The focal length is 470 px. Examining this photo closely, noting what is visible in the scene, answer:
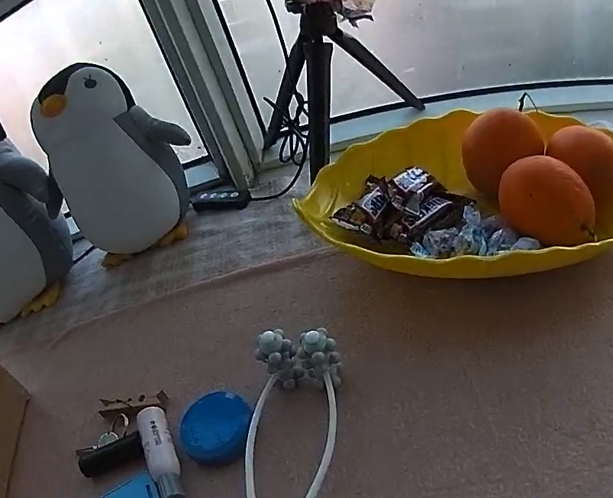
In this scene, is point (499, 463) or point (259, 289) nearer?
point (499, 463)

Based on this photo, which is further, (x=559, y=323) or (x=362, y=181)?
(x=362, y=181)

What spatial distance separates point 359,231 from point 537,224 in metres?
0.132

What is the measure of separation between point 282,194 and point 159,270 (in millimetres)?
144

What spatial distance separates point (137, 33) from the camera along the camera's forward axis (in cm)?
45.9

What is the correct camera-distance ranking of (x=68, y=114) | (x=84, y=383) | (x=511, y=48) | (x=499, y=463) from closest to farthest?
1. (x=499, y=463)
2. (x=84, y=383)
3. (x=68, y=114)
4. (x=511, y=48)

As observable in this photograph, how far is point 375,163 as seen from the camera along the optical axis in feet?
1.375

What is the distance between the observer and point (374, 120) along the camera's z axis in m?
0.538

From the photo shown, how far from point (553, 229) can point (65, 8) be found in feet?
1.693

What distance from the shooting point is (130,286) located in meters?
0.446

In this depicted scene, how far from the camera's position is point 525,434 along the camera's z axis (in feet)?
0.740

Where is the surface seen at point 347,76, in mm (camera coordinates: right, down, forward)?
(46, -205, 530)

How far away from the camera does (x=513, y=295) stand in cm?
30.6

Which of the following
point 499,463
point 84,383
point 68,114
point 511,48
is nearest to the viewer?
point 499,463

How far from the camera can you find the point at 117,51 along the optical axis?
46.7 centimetres

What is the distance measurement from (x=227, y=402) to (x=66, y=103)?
313 millimetres

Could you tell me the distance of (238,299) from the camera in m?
0.379

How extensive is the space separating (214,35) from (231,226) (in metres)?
0.202

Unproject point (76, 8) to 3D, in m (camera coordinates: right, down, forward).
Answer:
(-0.244, -0.281, 0.428)

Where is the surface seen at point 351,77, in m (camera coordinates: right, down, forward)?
(0.050, -0.204, 0.530)

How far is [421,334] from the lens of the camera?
30.0 centimetres

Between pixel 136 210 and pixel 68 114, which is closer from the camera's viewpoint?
pixel 68 114

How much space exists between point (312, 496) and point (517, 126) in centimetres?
31.7
